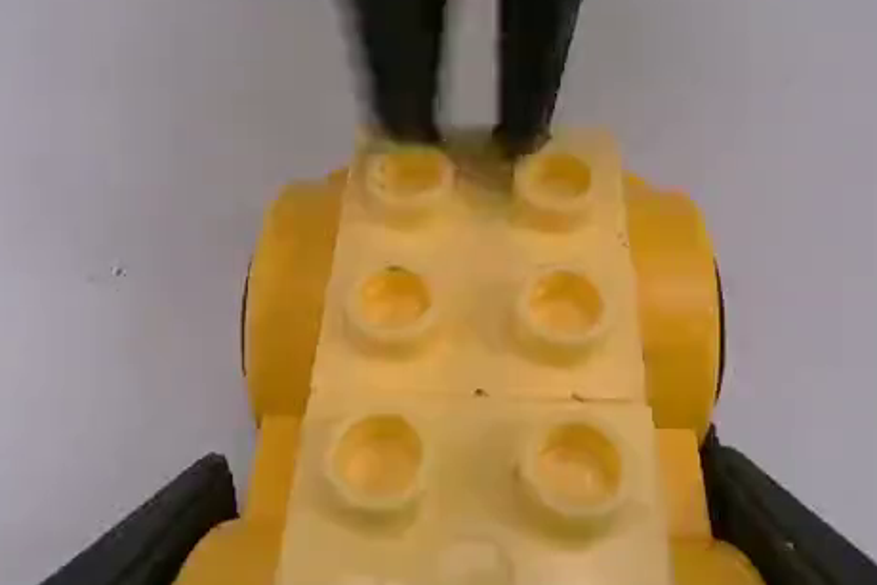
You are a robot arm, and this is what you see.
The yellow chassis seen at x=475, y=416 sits 3.5 centimeters from the gripper's fingertips.
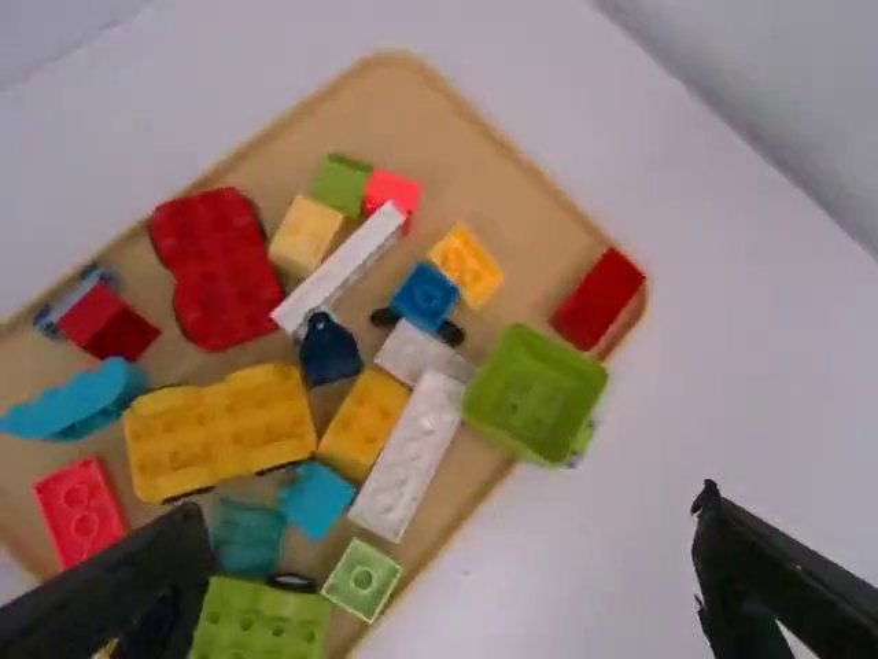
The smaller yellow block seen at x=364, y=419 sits 21.8 centimeters from the gripper's fingertips.
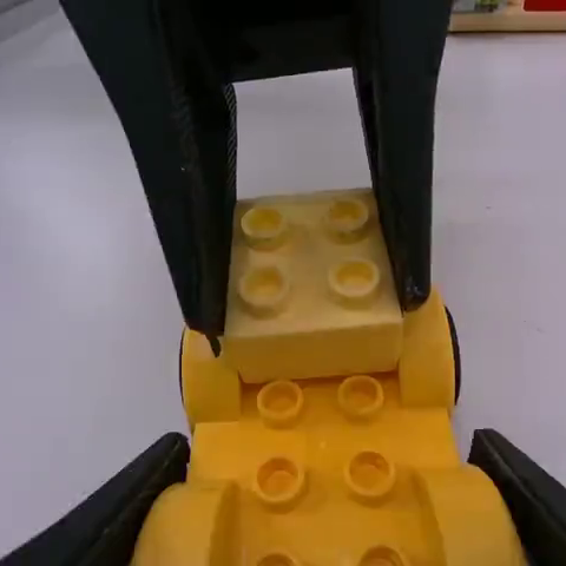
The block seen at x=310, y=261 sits 4.1 centimeters from the gripper's fingertips.
